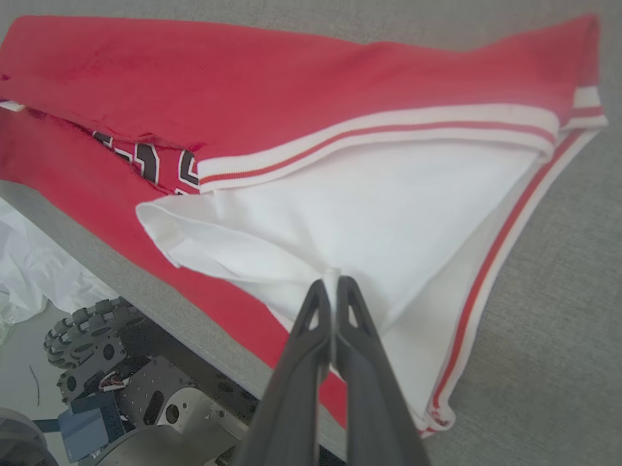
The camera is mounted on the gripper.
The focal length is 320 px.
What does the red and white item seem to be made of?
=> fabric
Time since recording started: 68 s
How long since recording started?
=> 68 s
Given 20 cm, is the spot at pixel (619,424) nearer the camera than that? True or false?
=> True
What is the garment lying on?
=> a grey surface
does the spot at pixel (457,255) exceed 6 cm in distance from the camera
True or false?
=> True
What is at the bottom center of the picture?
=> gripper fingers
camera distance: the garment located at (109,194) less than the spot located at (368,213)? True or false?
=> False
